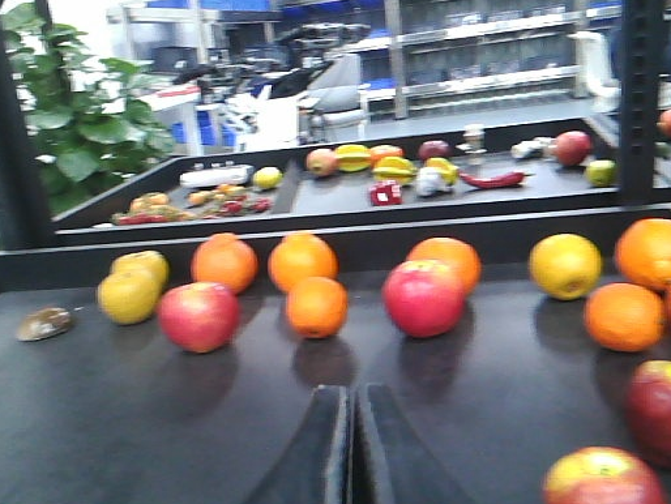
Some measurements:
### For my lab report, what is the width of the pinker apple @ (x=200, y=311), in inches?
3.8

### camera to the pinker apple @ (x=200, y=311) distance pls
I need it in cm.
78.8

